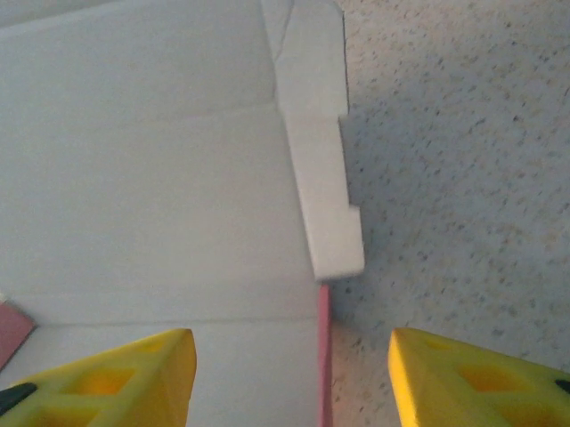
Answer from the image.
Depth of pixel <41, 127> from the viewer?
(a) 3.8 centimetres
(b) 6.9 centimetres
(c) 12.4 centimetres
(d) 2.1 centimetres
c
How far back is pixel <133, 294> relative to pixel <404, 373>, as seen by the camera?
(a) 16.2 centimetres
(b) 33.7 centimetres
(c) 23.4 centimetres
(d) 11.3 centimetres
d
Between pixel <163, 137> and pixel <541, 229>, which is at greater depth?
(a) pixel <541, 229>
(b) pixel <163, 137>
a
What distance is pixel <254, 80> from the camera at?
(a) 10.4 centimetres
(b) 5.8 centimetres
a
How far is pixel <335, 305> from where the picture was taken?
(a) 10.6 centimetres
(b) 5.9 centimetres
(c) 19.1 centimetres
c
